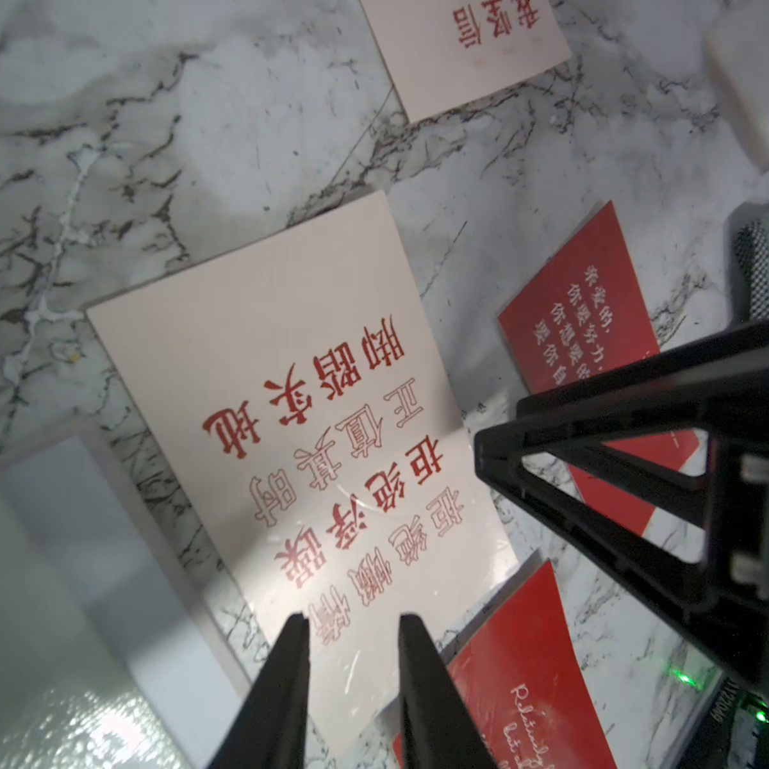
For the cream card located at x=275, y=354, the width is 90 mm.
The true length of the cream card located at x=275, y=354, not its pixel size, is 136 mm.
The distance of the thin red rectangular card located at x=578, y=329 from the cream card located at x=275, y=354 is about 139 mm.
